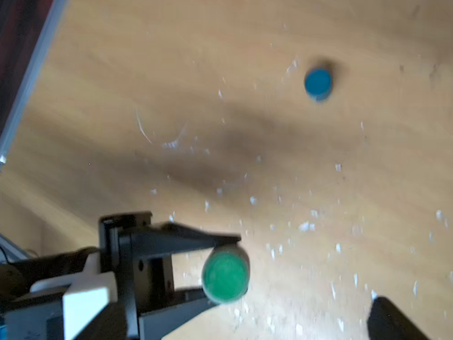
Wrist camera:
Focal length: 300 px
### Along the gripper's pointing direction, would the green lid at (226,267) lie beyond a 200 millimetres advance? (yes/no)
no

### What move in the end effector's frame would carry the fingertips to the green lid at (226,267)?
10 millimetres left, 73 millimetres down and 86 millimetres forward

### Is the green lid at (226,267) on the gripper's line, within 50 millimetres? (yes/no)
no

